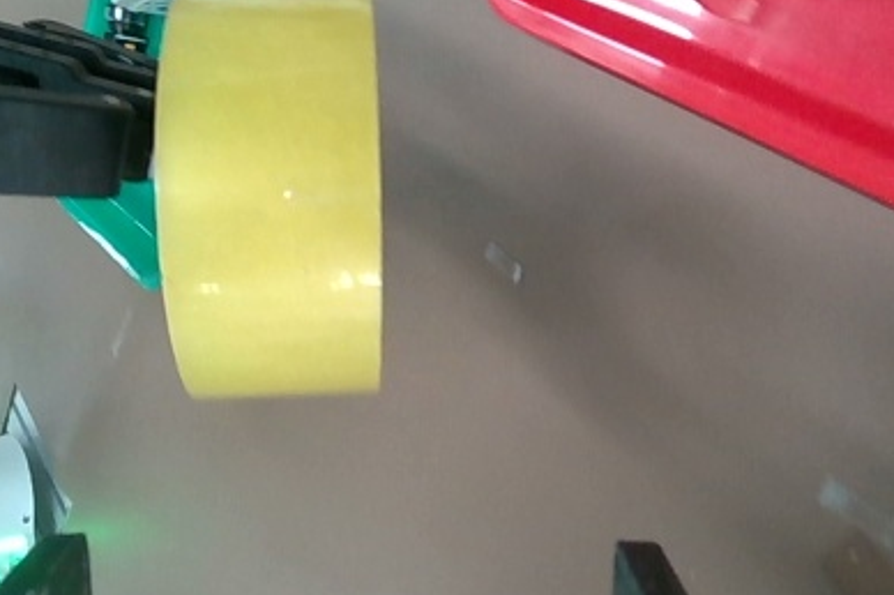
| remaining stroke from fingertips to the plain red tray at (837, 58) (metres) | 0.212 |
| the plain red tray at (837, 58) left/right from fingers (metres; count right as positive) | +0.183 |
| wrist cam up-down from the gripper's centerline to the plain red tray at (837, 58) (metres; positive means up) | +0.109 |
